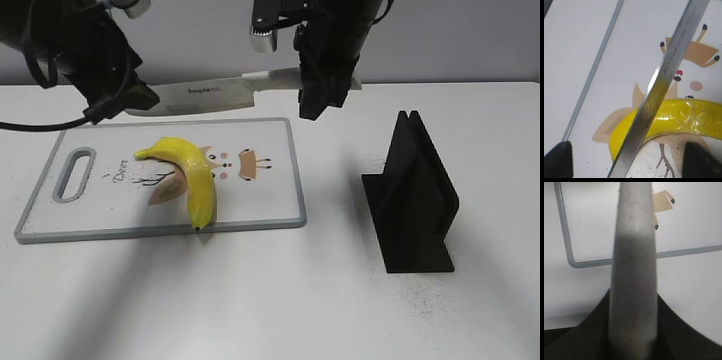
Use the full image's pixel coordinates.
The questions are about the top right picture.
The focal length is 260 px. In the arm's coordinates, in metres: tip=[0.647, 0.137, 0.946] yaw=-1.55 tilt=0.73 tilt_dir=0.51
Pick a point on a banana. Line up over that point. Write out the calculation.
Banana: at (721, 122)
Where the gripper would land: (687, 165)
Error right in the image: about 0.038 m
Error up in the image: about 0.038 m
Image right, in the arm's axes = (cos(yaw), sin(yaw)) = (cos(-1.55), sin(-1.55)) = (0.021, -1.000)
Image up, in the arm's axes = (-sin(yaw), cos(yaw)) = (1.000, 0.021)
Move = error right * image right + error up * image up = 0.038 * (0.021, -1.000) + 0.038 * (1.000, 0.021) = (0.039, -0.037) m
Goal = tip + move = (0.647, 0.137) + (0.039, -0.037) = (0.686, 0.100) m
Distance to move = sqrt(0.039^2 + (-0.037)^2) = 0.054 m
Lined up before moving (within 0.02 m)? 0.054 >= 0.02, so no
